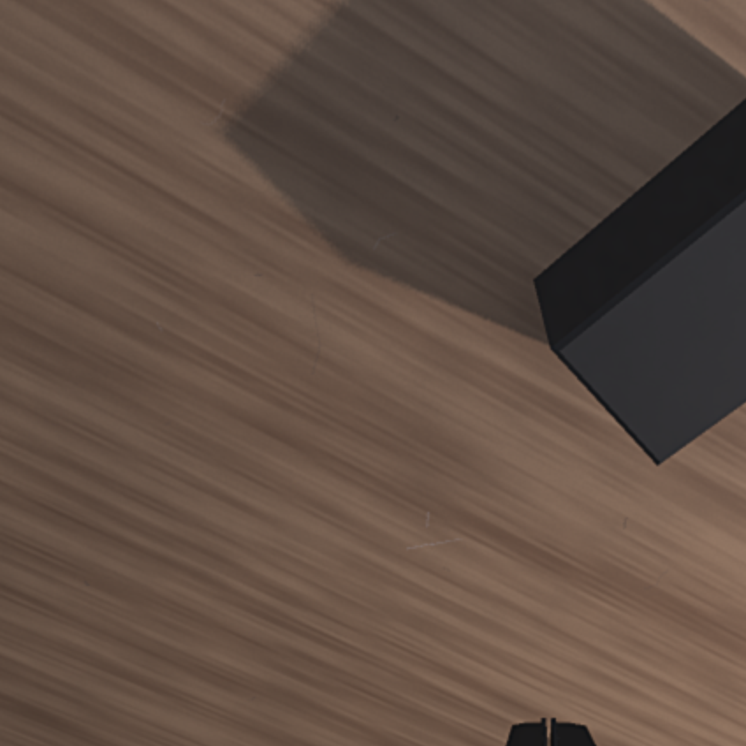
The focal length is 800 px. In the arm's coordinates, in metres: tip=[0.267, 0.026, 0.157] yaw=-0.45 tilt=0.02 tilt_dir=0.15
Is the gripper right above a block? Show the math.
Block: pixel (734, 266)
Going straight down, the gripper lands at: (514, 426)
Error right in the picture: about 0.041 m
Error up in the picture: about 0.063 m
Picture right, in the arm's axes = (cos(yaw), sin(yaw)) = (cos(-0.45), sin(-0.45)) = (0.900, -0.435)
Picture up, in the arm's axes = (-sin(yaw), cos(yaw)) = (0.435, 0.900)
Move = error right * picture right + error up * picture up = 0.041 * (0.900, -0.435) + 0.063 * (0.435, 0.900) = (0.064, 0.039) m
New position = tip + move = (0.267, 0.026) + (0.064, 0.039) = (0.331, 0.065) m
Length of the move = sqrt(0.064^2 + 0.039^2) = 0.075 m
Lined up (within 0.02 m)? 0.075 >= 0.02, so no
